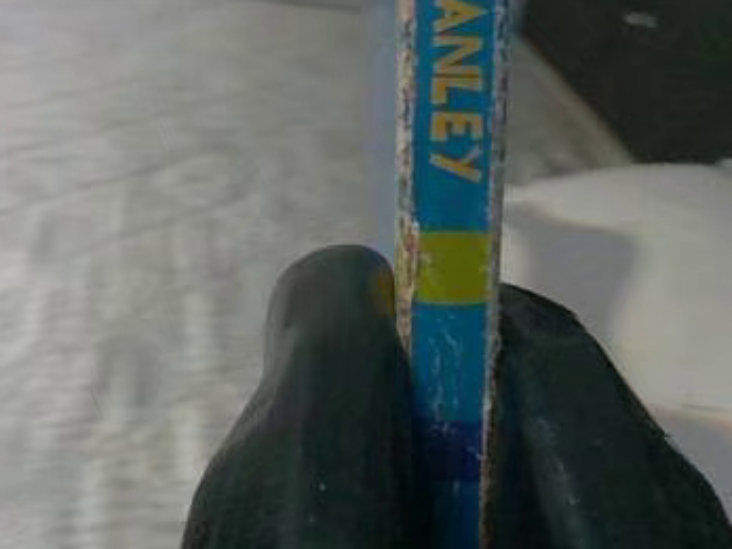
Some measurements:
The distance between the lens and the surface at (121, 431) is 57.8 cm.
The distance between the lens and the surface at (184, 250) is 77.5 cm.
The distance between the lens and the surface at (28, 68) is 103.0 cm.
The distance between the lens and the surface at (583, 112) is 124.0 cm.
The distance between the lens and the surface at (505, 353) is 7.7 cm.
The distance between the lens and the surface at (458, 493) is 7.2 cm.
